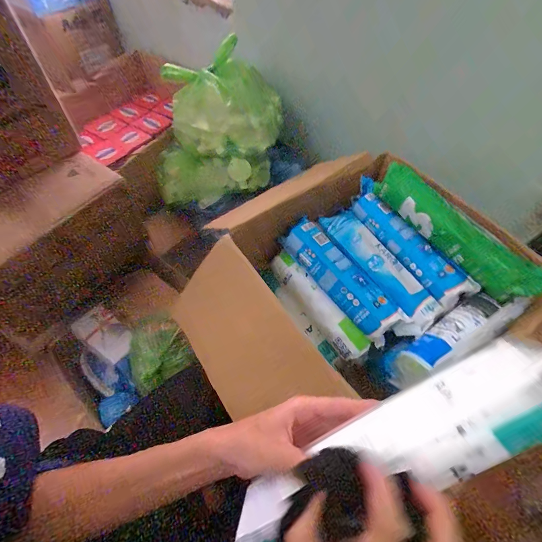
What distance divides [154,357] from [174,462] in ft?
1.49

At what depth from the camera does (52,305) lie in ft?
2.52

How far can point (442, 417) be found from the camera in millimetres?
220

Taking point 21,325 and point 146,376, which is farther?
point 21,325

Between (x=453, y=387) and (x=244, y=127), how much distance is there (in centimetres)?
82.4

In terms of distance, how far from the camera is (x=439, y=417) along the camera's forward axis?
22.2 centimetres

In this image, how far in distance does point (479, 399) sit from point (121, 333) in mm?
855

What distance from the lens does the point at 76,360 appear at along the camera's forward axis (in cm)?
82.1

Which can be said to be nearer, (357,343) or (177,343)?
(357,343)

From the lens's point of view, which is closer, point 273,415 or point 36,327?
point 273,415

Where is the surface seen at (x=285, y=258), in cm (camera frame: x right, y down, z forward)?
(3.0, -2.6, 62.2)

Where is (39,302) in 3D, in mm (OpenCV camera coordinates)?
(-577, 80, 753)

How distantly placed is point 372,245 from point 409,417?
38.7cm

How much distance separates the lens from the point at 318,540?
8.12 inches

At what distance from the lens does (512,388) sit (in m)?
0.20

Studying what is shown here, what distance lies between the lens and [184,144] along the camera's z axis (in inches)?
35.14

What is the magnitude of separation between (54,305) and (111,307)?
0.430 ft

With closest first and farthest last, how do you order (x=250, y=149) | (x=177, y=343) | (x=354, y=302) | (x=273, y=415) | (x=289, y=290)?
1. (x=273, y=415)
2. (x=354, y=302)
3. (x=289, y=290)
4. (x=177, y=343)
5. (x=250, y=149)

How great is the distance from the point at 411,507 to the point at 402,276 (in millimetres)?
409

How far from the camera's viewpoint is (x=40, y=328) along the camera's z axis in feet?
2.54

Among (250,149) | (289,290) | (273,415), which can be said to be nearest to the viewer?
(273,415)

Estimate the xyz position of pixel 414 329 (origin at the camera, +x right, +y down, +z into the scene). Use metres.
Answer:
(0.246, 0.100, 0.518)

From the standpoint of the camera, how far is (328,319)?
1.898ft
